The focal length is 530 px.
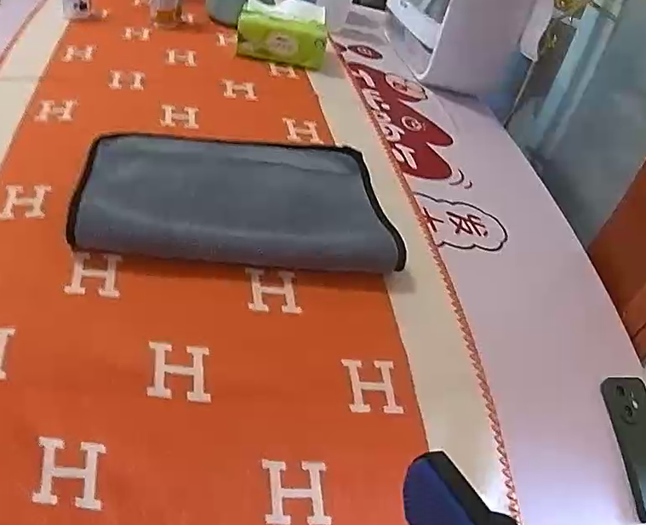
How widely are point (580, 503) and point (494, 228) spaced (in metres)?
0.328

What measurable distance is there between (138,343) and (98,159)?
0.220m

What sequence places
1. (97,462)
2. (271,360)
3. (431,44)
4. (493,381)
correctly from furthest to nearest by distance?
(431,44) → (493,381) → (271,360) → (97,462)

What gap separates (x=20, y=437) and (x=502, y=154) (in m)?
0.722

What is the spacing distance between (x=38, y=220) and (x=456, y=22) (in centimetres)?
66.8

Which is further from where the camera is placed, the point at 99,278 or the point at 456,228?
the point at 456,228

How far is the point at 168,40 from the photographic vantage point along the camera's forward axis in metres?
0.747

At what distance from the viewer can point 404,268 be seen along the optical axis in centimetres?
50.6

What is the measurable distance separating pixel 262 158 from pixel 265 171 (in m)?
0.025

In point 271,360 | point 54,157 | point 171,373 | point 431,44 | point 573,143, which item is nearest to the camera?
point 171,373

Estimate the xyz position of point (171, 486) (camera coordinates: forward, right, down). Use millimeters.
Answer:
(300, -91, 142)

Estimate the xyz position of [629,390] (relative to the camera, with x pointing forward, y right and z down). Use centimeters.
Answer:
(47.6, 33.4, 12.0)

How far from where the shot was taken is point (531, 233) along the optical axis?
628mm

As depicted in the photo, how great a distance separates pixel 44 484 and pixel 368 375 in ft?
0.823

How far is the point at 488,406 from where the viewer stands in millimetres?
419

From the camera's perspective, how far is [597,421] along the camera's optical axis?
0.448 metres

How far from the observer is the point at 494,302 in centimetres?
51.4

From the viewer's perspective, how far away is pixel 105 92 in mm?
598

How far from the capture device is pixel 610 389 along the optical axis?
1.529 ft

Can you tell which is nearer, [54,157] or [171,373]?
[171,373]

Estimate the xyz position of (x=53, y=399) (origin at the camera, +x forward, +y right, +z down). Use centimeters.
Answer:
(31.4, -18.1, 9.4)

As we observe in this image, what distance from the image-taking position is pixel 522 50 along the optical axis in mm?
794

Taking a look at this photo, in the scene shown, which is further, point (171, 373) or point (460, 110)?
point (460, 110)
